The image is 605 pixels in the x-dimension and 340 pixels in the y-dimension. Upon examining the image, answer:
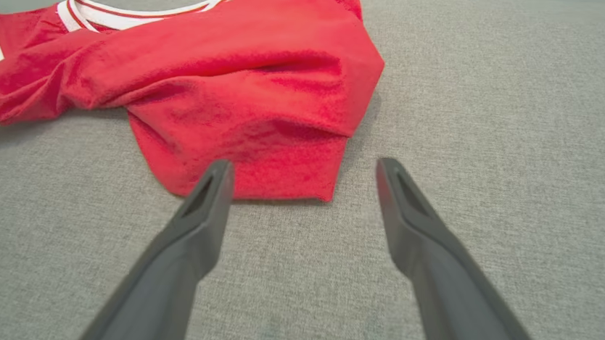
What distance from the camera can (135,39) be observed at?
251 millimetres

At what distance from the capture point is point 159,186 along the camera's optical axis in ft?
0.730

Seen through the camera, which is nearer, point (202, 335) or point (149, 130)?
point (202, 335)

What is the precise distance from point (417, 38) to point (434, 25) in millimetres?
36

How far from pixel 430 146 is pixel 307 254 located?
0.353ft

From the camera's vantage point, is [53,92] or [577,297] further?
[53,92]

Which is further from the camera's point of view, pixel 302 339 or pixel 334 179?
pixel 334 179

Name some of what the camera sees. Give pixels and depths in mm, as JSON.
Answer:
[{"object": "garment", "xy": [249, 69], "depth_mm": 216}]

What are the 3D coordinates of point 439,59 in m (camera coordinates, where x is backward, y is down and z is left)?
(-0.294, -0.092, -0.114)

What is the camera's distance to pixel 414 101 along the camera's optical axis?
26.1 centimetres

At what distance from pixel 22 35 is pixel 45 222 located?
0.194 meters

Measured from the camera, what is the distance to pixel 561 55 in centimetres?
29.7

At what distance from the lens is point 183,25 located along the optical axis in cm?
25.6

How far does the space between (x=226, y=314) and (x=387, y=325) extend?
3.04 inches

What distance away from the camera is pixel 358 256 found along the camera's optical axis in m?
0.192

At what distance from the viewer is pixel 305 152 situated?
0.200 metres

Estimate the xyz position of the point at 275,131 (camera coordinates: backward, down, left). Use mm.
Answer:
(-196, -21, 15)

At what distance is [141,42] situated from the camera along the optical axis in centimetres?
24.8
